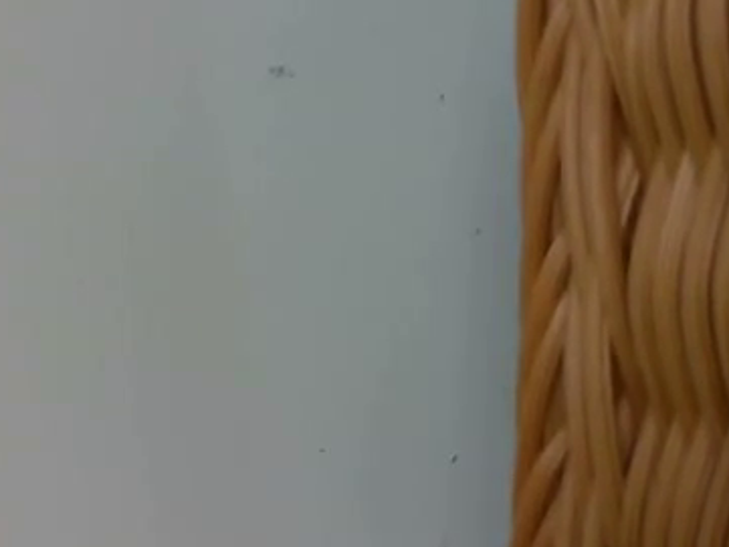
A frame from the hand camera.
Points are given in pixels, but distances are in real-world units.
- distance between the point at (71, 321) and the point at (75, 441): 0.023 m
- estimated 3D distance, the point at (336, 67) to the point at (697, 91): 0.162 m
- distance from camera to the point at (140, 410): 0.243 m
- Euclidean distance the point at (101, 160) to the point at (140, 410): 0.050 m
